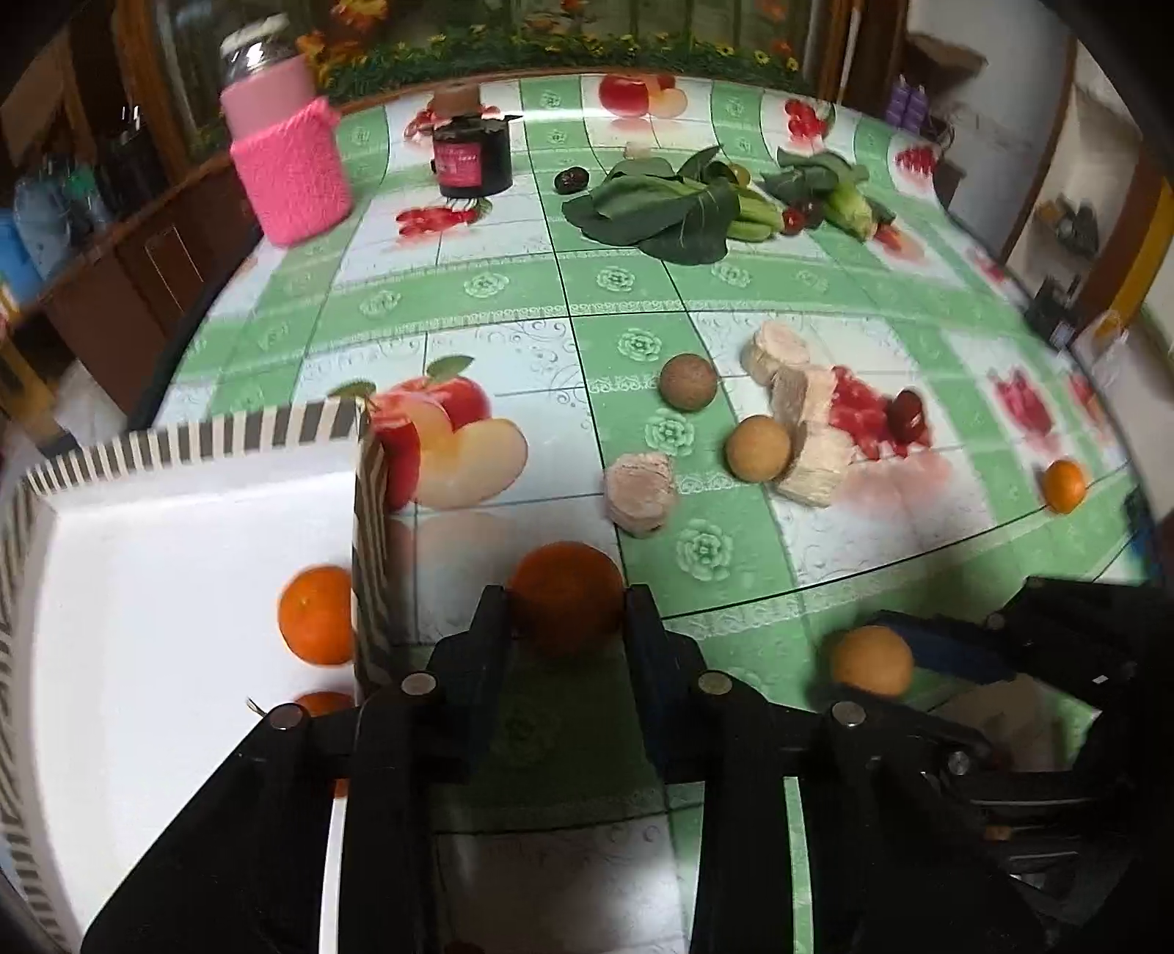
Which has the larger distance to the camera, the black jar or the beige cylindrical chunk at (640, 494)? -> The black jar.
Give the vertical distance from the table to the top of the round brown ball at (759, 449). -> 2.1 cm.
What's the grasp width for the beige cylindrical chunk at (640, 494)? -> 2.2 cm.
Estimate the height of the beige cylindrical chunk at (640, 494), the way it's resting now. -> 1.9 cm.
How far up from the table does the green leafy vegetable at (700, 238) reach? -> 3.8 cm.
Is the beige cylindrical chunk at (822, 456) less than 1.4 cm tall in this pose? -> No.
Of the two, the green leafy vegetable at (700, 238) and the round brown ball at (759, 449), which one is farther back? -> The green leafy vegetable.
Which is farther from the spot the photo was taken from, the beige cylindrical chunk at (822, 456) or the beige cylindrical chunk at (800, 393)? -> The beige cylindrical chunk at (800, 393).
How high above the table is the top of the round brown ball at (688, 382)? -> 2.0 cm.
